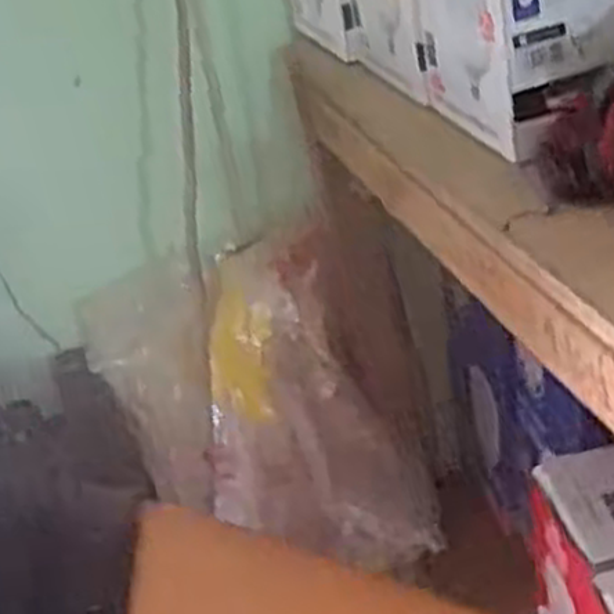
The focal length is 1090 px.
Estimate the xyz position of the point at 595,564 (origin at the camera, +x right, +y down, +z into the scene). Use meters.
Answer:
(0.141, 0.126, 0.520)

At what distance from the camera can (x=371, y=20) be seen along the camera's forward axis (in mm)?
532

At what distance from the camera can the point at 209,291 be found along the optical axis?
2.068ft

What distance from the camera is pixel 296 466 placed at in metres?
0.631

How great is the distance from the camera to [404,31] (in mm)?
503

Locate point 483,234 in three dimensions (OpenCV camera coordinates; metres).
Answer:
(0.068, -0.028, 0.412)

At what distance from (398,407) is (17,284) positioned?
257mm

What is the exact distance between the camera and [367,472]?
64.2cm

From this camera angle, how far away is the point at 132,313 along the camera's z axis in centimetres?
65.2

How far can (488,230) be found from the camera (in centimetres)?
40.6

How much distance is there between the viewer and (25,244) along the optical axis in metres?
0.652

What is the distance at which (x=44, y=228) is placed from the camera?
645 millimetres

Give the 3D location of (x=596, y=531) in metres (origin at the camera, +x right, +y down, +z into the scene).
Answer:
(0.147, 0.115, 0.543)
